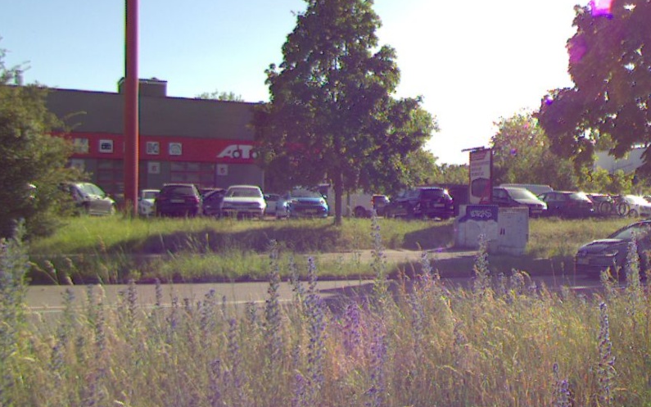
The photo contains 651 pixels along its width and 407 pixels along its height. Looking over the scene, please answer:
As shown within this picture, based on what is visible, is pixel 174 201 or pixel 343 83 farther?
pixel 174 201

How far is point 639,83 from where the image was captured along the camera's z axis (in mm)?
25860

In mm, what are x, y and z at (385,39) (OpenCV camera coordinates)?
(2235, -5745, 29557)

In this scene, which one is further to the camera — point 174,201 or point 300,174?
point 174,201

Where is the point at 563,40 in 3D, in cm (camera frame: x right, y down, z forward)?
(967, -641, 3171)

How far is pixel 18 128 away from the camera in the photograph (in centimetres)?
2687

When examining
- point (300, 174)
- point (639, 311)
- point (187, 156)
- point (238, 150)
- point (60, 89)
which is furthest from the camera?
point (187, 156)

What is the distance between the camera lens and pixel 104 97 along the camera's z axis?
54799 mm

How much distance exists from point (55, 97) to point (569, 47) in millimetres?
35052

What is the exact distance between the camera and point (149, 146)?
182ft

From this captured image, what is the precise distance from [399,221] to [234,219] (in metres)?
6.11

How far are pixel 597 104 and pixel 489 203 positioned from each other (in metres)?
5.39

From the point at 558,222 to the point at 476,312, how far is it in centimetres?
2914

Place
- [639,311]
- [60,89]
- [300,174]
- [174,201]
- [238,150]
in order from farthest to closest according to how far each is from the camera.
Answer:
1. [238,150]
2. [60,89]
3. [174,201]
4. [300,174]
5. [639,311]

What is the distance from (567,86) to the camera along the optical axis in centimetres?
3062

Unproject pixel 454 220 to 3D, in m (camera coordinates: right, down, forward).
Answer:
(4.71, 0.60, 28.93)

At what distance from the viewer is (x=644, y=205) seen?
39110 mm

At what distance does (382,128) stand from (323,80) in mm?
2754

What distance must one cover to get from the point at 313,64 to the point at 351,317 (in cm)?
2561

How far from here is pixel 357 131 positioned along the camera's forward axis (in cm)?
2921

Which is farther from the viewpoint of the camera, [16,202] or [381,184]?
[381,184]

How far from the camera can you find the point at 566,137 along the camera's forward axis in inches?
1183

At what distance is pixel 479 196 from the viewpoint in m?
33.2
